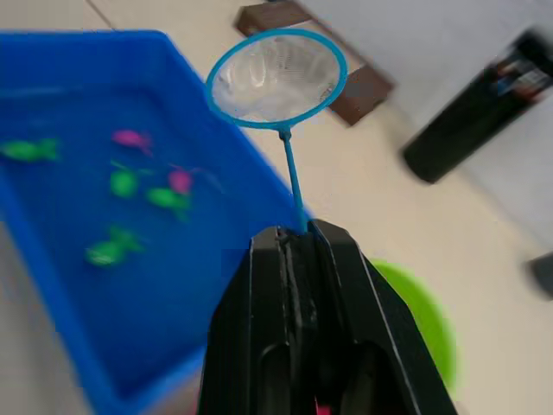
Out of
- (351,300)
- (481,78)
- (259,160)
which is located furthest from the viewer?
(481,78)

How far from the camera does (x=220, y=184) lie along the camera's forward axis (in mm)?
317

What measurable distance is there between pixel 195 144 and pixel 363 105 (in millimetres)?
301

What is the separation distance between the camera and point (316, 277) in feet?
0.235

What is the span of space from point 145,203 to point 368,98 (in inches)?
15.67

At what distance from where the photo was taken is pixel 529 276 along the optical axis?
1.631 ft

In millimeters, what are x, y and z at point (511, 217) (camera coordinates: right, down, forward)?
(394, 21, 559)

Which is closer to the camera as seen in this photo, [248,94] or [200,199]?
[248,94]

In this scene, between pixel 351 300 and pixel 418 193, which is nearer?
pixel 351 300

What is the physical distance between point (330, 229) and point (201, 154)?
259mm

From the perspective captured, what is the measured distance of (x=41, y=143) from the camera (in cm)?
27.0

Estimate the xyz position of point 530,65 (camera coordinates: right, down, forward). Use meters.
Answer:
(0.281, -0.155, 0.369)

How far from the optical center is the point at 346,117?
525 mm

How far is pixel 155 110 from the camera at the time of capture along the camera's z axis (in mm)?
341

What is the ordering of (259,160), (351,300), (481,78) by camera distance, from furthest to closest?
(481,78)
(259,160)
(351,300)

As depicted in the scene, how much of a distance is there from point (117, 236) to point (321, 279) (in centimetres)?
22.3

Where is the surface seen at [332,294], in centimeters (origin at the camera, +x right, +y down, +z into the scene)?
(1.1, 1.7, 6.4)

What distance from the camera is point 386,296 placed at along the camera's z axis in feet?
0.213

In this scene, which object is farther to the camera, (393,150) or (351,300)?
(393,150)

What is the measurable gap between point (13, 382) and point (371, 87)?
56.0 centimetres

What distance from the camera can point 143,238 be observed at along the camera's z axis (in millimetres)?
260

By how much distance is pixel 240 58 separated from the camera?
0.186 metres
